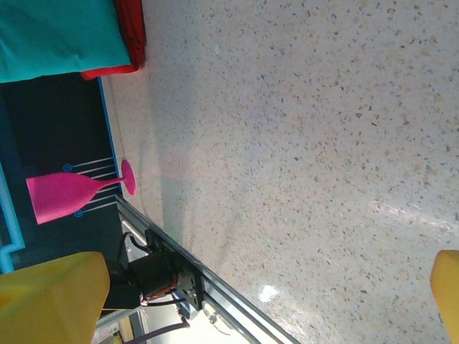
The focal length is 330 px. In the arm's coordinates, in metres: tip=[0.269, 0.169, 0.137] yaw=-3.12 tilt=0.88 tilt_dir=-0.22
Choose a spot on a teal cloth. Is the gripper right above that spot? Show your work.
Teal cloth: at (57, 27)
Where the gripper would land: (452, 168)
Gap right in the picture ≈ -0.426 m
Gap up in the picture ≈ 0.098 m
Picture right, in the arm's axes = (cos(yaw), sin(yaw)) = (cos(-3.12), sin(-3.12)) = (-1.000, -0.022)
Picture up, in the arm's axes = (-sin(yaw), cos(yaw)) = (0.022, -1.000)
Move = gap right * picture right + gap up * picture up = -0.426 * (-1.000, -0.022) + 0.098 * (0.022, -1.000) = (0.428, -0.089) m
Goal = tip + move = (0.269, 0.169) + (0.428, -0.089) = (0.697, 0.080) m
Distance to move = sqrt(0.428^2 + (-0.089)^2) = 0.437 m
Lined up (within 0.02 m)? 0.437 >= 0.02, so no
